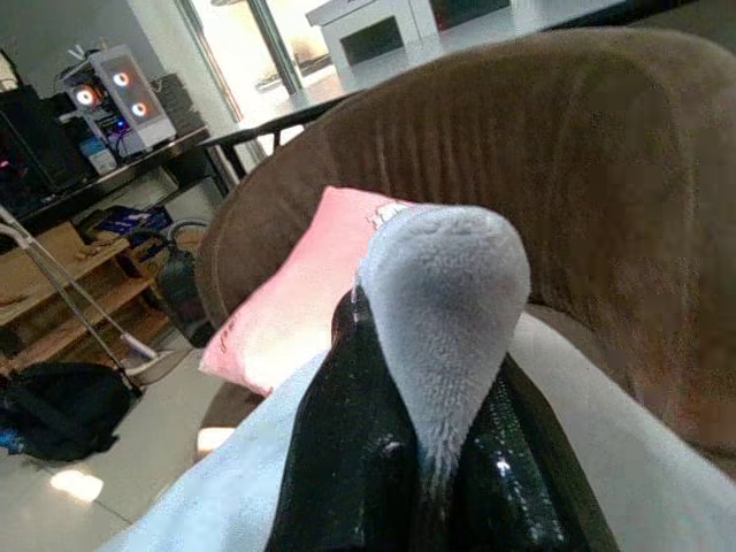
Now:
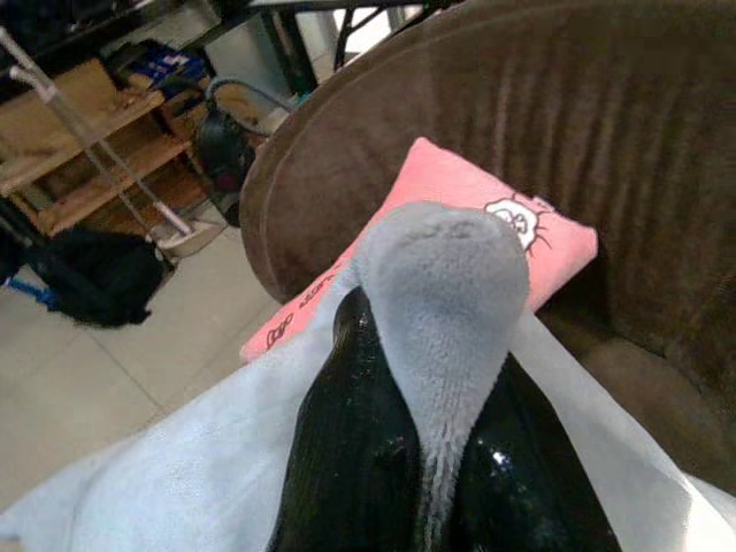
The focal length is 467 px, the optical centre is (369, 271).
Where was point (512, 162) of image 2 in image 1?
[395, 185]
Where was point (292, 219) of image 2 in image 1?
[238, 261]
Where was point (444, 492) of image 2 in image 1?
moved
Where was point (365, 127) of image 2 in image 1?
[287, 186]
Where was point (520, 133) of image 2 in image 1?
[396, 165]
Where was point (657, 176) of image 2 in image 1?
[483, 163]
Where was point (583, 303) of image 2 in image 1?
hidden
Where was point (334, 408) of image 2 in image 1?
on the gripper
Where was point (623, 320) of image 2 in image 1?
hidden
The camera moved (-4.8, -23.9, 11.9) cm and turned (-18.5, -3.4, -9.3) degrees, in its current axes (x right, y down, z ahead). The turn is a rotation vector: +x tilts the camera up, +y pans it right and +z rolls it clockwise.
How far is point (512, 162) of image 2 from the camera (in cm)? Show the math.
Same point in image 1: (395, 185)
Lens distortion: small
With the camera's turn undone = (395, 185) rotated by (18.5, 3.4, 9.3) degrees = (457, 21)
Shift in y = 21 − 162 = -141 px
Pixels from centre = 21 − 271 = -250 px
Depth = (focal length × move down − pixels from centre × move ahead) ÷ shift = (467 × (-23.9) − (-250) × 11.9) ÷ (-141) = (-11161.3 − (-2975)) ÷ (-141) = -8186.3 ÷ (-141) = 58.1 cm
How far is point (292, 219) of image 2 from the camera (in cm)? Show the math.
Same point in image 1: (238, 261)
Lens distortion: small
With the camera's turn undone = (238, 261) rotated by (18.5, 3.4, 9.3) degrees = (276, 85)
Shift in y = 85 − 219 = -134 px
Pixels from centre = 85 − 271 = -186 px
Depth = (focal length × move down − pixels from centre × move ahead) ÷ shift = (467 × (-23.9) − (-186) × 11.9) ÷ (-134) = (-11161.3 − (-2213.4)) ÷ (-134) = -8947.9 ÷ (-134) = 66.8 cm
